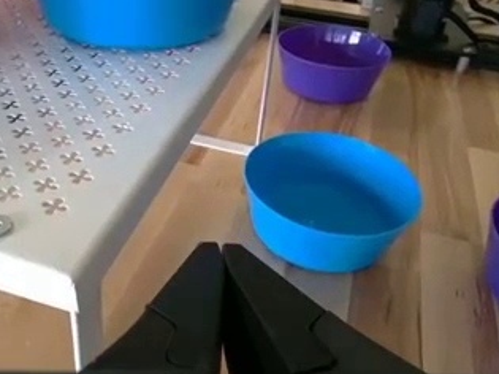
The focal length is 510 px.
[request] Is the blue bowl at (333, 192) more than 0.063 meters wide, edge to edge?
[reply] yes
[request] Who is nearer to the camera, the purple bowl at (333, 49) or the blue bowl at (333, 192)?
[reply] the blue bowl
